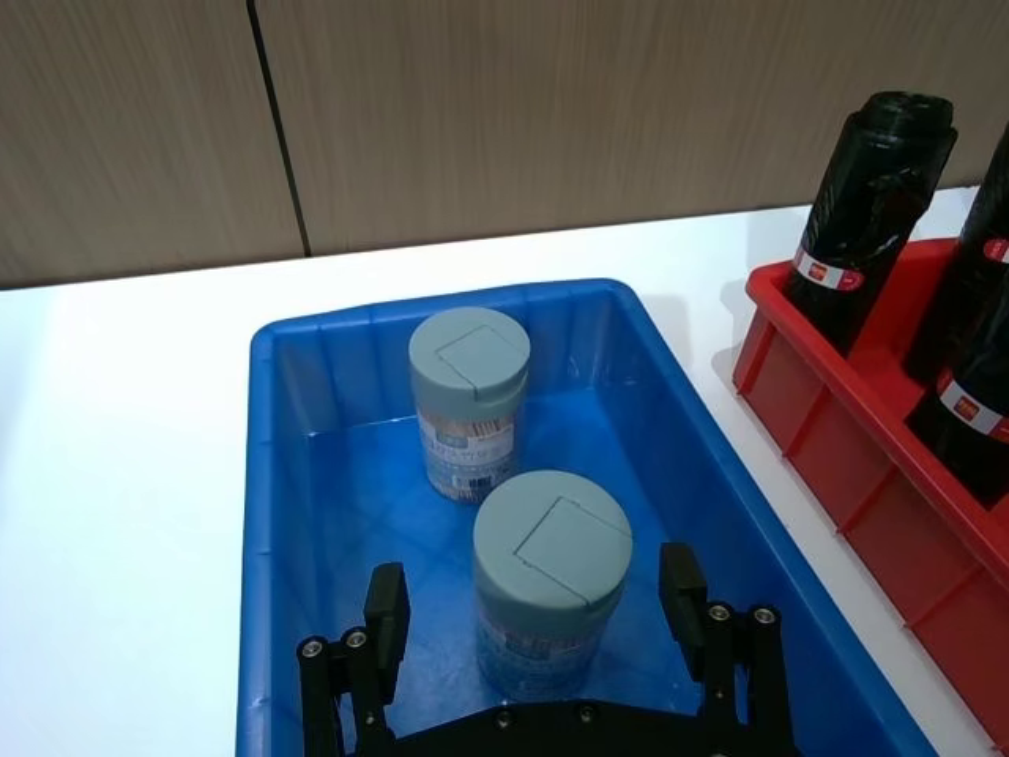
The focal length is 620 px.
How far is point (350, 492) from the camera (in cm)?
28.6
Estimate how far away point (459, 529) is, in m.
0.275
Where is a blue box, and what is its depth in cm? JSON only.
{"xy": [341, 500], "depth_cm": 28.2}
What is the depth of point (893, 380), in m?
0.358
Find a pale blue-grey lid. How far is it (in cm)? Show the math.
Location: (552, 536)
Opposite edges: (552, 470), (552, 634)
Span in the image = 634 - 470 = 164 px
Physical span: about 4.9 cm
Depth = focal length * physical span / span in the image = 620 * 4.9 / 164 = 18.5 cm
